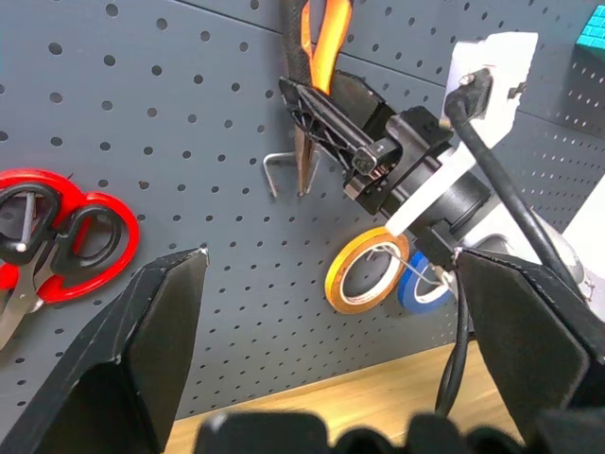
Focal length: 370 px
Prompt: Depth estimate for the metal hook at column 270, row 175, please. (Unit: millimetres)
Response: Somewhere near 297 mm.

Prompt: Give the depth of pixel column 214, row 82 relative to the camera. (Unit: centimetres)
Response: About 23.8 cm from the camera.

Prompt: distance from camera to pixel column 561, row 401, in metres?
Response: Estimated at 0.066 m.

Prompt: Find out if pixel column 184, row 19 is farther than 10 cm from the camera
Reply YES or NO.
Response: YES.

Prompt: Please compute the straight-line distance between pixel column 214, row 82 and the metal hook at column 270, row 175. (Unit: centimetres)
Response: approx 8.4 cm

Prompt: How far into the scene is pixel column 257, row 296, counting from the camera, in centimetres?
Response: 36.5 cm, roughly.

